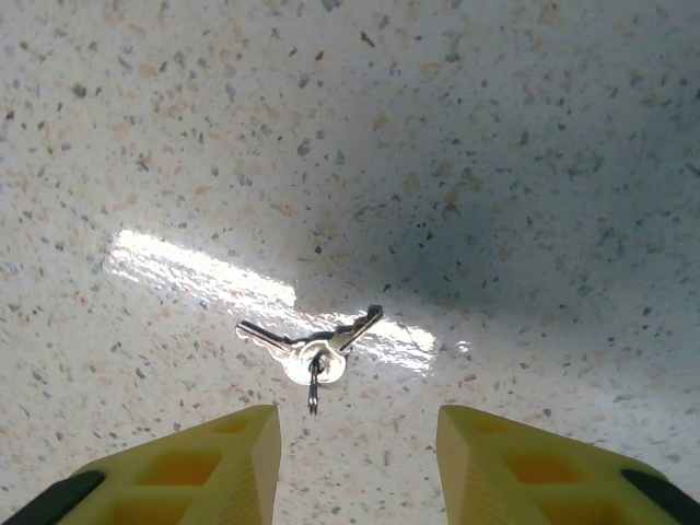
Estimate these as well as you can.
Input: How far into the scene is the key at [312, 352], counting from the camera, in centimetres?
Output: Close to 13.1cm.
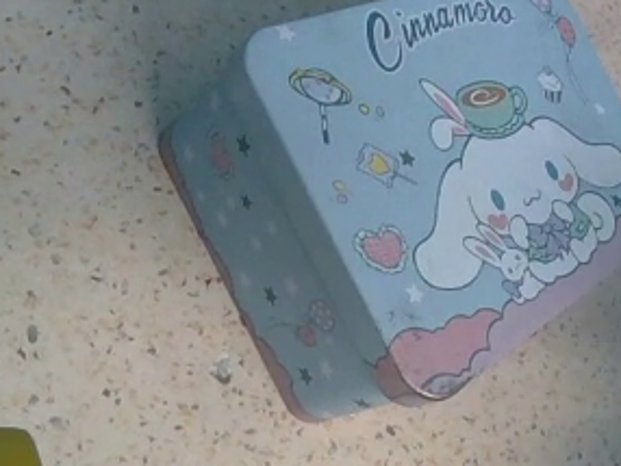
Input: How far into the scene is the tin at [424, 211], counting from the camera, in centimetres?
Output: Close to 27.6cm.
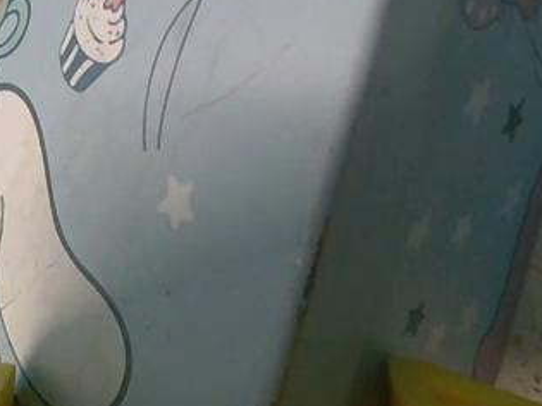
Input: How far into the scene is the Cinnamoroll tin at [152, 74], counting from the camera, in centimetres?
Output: Close to 8.1cm.
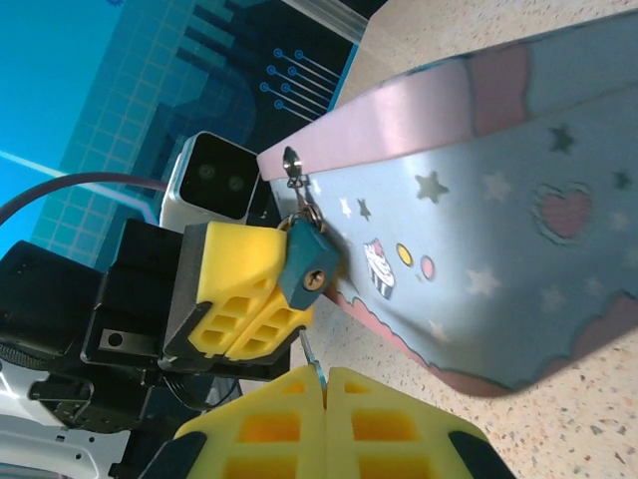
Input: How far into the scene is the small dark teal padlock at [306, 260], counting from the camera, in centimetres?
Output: Close to 13.3cm.
